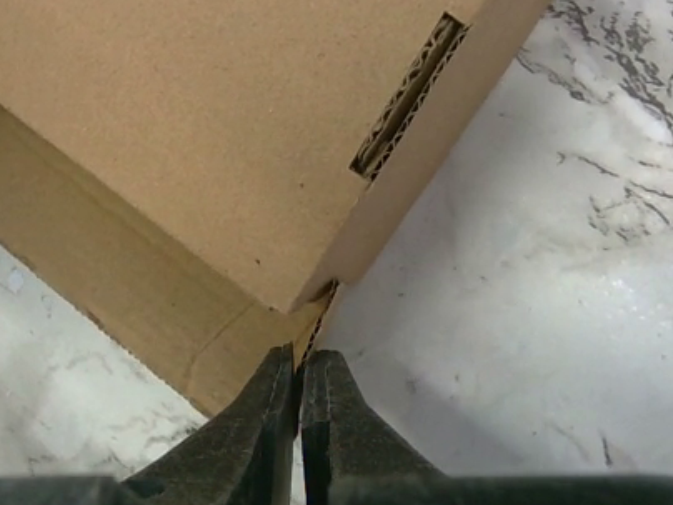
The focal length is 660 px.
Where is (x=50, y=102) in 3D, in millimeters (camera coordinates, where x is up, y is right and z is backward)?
(31, -59, -135)

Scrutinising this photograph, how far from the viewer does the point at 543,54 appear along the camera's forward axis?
6.04 inches

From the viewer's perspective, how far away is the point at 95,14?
12.9cm

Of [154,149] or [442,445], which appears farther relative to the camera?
[442,445]

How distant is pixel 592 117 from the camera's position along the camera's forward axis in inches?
5.96

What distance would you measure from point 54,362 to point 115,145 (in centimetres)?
10.2

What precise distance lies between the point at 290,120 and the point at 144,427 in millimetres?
119

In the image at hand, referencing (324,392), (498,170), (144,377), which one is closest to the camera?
(324,392)

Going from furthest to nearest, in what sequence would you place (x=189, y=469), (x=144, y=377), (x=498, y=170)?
(x=144, y=377) > (x=498, y=170) > (x=189, y=469)

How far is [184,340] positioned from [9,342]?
82mm

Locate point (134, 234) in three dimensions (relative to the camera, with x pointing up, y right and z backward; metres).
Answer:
(0.005, -0.052, -0.169)

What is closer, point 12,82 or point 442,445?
point 12,82

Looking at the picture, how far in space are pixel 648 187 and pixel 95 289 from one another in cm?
13.5

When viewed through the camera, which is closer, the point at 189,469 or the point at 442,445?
the point at 189,469

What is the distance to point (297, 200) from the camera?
12.1 centimetres

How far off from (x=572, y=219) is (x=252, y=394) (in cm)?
8.8

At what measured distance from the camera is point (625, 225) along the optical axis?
0.151m

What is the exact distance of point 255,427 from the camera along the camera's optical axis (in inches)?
3.72

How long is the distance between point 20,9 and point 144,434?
121 millimetres

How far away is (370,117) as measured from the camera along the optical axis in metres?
0.115

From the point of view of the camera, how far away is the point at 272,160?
12.1 cm

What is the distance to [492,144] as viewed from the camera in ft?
0.520

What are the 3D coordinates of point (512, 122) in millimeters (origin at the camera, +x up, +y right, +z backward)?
(31, 42, -157)
